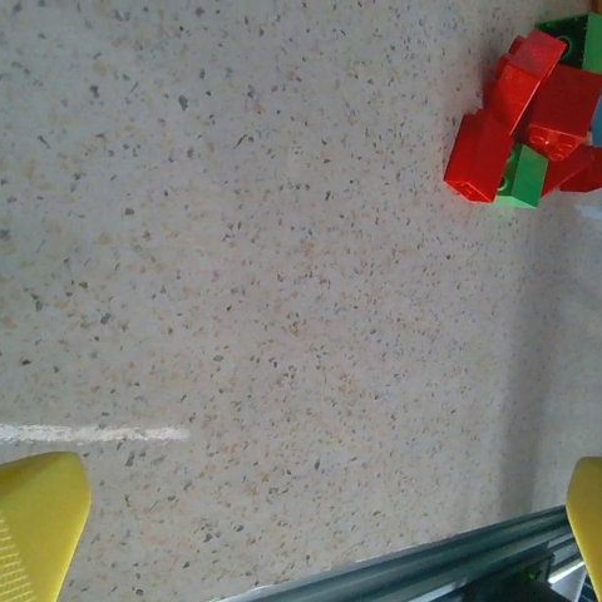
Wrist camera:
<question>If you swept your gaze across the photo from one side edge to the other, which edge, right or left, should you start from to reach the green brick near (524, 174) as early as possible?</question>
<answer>Right.</answer>
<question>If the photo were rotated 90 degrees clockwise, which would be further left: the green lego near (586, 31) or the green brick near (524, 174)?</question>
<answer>The green brick.</answer>
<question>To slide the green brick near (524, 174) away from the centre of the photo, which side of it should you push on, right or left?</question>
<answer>Left.</answer>
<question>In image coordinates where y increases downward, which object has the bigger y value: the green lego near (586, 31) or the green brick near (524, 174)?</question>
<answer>The green brick.</answer>
